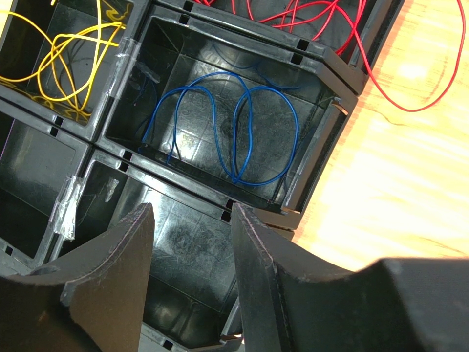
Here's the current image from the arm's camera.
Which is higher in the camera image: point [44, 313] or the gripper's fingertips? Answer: The gripper's fingertips.
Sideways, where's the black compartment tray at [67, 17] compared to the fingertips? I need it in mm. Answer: Left 136 millimetres.
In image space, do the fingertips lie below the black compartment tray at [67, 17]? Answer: Yes.
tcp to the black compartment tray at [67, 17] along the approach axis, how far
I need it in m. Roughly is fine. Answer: 0.27 metres.
